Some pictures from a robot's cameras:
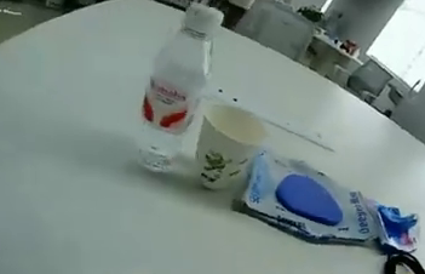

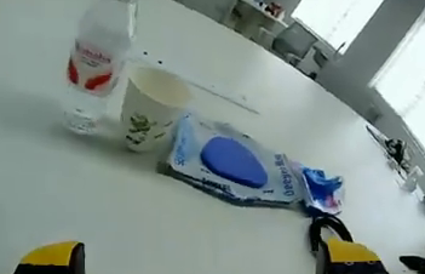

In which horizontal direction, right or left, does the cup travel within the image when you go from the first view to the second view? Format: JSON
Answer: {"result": "left"}
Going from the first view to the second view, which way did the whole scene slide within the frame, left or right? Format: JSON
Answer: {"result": "left"}
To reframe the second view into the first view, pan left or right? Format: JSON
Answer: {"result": "left"}
